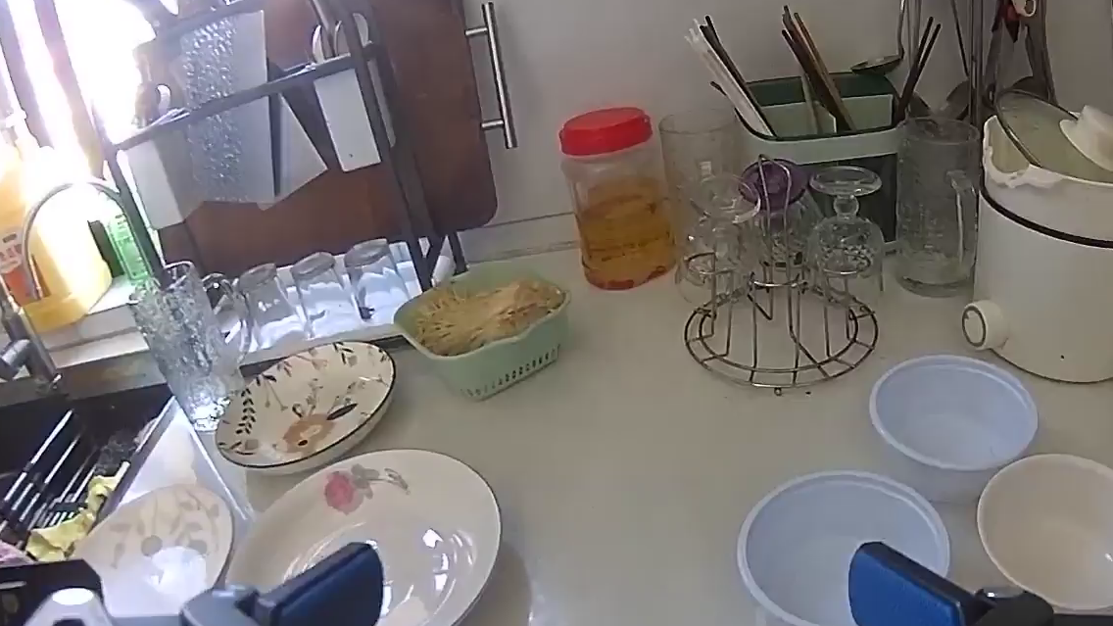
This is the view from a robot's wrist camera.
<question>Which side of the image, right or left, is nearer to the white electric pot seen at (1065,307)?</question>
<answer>Right</answer>
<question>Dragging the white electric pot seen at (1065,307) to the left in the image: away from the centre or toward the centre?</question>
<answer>Toward the centre</answer>
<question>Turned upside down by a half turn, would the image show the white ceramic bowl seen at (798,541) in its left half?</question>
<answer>Yes</answer>
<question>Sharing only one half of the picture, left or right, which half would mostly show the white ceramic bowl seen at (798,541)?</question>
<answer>Right</answer>
